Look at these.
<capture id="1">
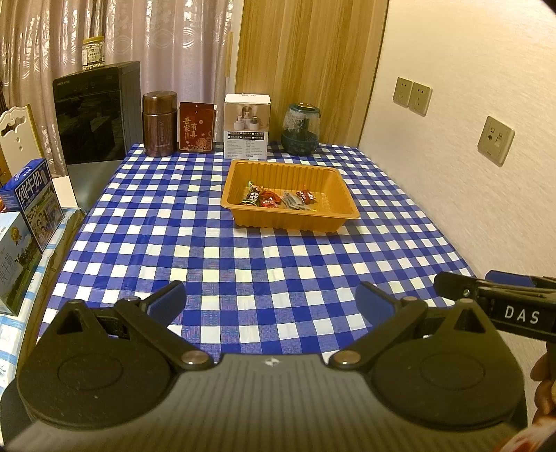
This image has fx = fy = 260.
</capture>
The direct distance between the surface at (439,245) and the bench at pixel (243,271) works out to 19 in.
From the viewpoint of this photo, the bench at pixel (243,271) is 17 in away.
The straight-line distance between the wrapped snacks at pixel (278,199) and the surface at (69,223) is 35 in.
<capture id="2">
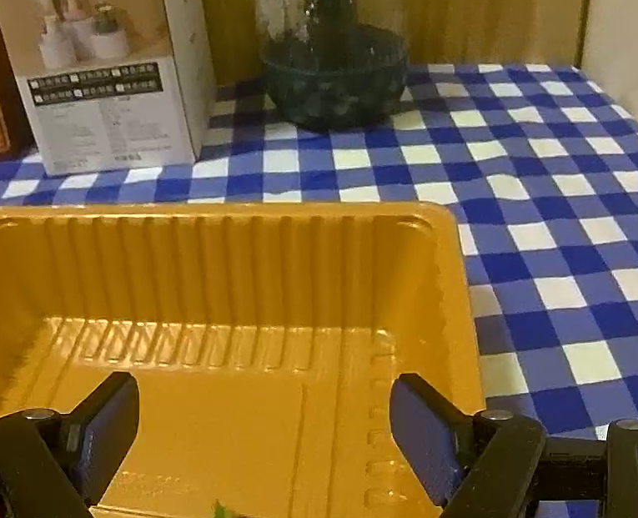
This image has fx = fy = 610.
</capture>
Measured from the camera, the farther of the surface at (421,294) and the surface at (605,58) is the surface at (605,58).
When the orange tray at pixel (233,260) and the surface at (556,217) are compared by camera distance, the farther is the surface at (556,217).
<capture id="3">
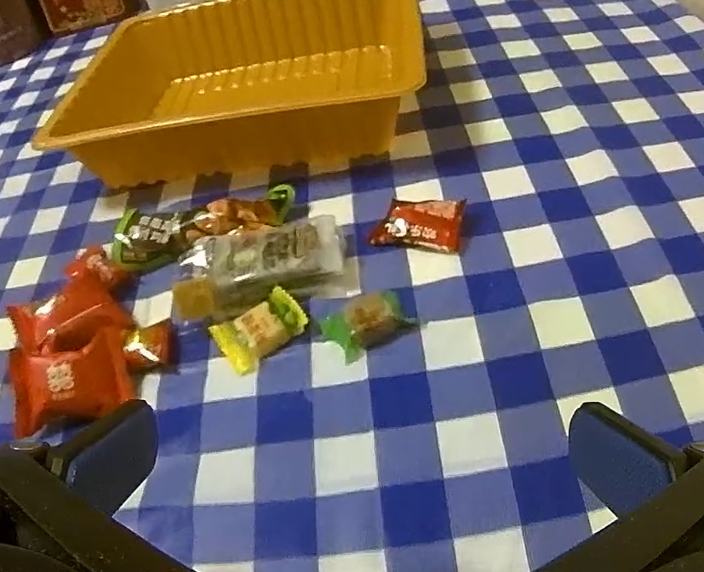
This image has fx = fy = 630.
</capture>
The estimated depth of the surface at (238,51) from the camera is 21 in.
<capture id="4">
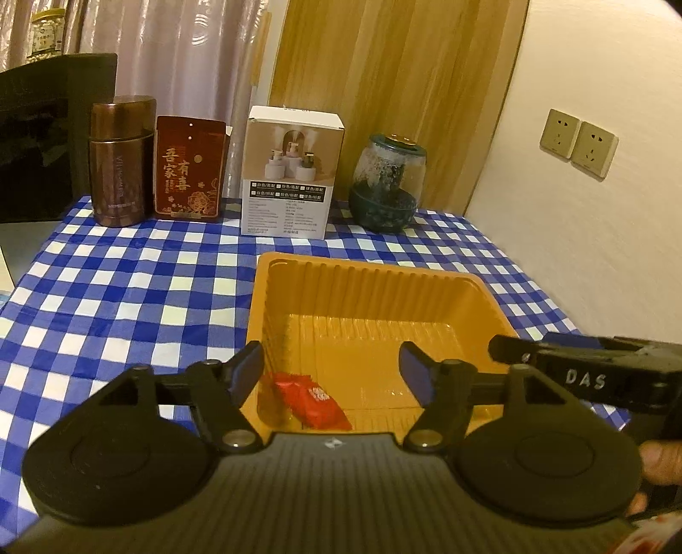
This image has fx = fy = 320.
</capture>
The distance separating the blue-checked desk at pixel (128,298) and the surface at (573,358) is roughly 16 in.
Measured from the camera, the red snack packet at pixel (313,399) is 10 in away.
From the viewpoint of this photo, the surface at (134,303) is 12 in away.
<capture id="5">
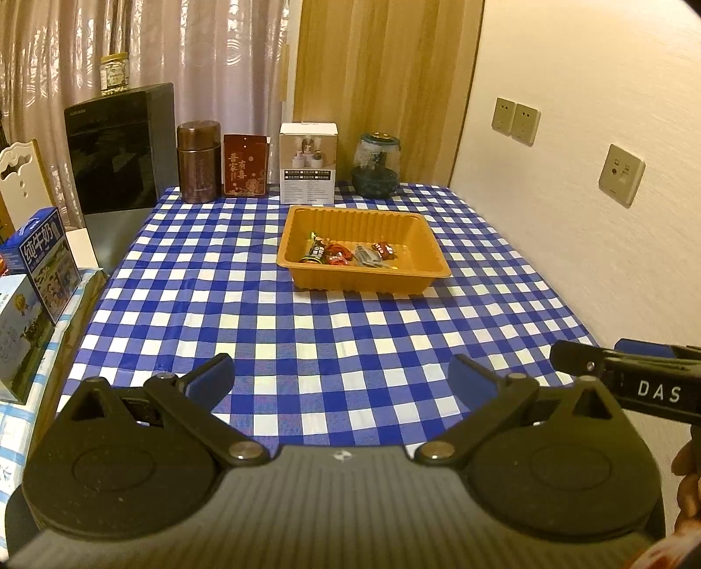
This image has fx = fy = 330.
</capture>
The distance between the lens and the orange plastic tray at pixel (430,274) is 20 in.
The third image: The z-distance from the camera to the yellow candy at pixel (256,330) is 13 in.
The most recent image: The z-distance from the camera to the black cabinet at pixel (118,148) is 30 in.
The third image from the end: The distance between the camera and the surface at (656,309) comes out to 12 in.
